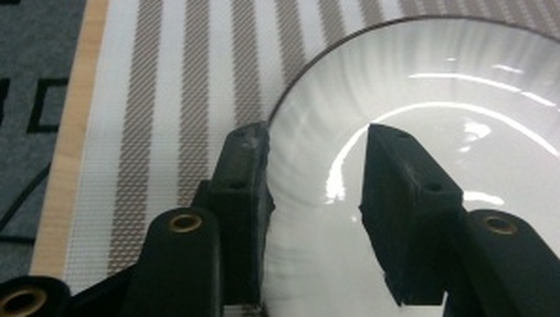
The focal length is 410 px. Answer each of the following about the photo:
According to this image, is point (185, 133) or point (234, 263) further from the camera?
point (185, 133)

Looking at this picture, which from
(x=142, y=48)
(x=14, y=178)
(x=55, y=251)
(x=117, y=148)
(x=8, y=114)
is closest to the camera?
(x=55, y=251)

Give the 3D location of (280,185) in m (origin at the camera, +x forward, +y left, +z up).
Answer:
(0.142, 0.000, -0.009)

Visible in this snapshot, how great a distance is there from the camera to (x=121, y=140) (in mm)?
163

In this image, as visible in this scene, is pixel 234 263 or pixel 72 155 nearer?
pixel 234 263

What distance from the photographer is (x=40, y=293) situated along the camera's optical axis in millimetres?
61

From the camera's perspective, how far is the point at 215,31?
0.196 meters

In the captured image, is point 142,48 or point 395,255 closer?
point 395,255

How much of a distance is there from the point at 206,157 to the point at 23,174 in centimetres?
79.8

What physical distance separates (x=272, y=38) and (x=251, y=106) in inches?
1.64

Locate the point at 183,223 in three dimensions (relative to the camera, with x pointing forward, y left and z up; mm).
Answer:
(75, 18, -12)

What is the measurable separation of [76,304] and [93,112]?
4.73 inches

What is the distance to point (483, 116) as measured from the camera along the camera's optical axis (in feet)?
0.586

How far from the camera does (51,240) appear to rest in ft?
0.468

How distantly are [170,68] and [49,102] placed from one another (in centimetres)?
83.5

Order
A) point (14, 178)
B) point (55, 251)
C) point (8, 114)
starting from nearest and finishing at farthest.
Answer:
point (55, 251)
point (14, 178)
point (8, 114)

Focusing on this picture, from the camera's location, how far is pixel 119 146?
16.2cm

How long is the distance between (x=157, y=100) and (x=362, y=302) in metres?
0.114

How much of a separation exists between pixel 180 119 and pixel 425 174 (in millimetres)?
116

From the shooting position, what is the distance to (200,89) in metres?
0.179

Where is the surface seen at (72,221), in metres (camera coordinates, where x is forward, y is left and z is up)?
(0.146, 0.074, -0.023)

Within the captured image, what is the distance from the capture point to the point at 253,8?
206 millimetres

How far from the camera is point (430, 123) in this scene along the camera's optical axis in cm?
17.7
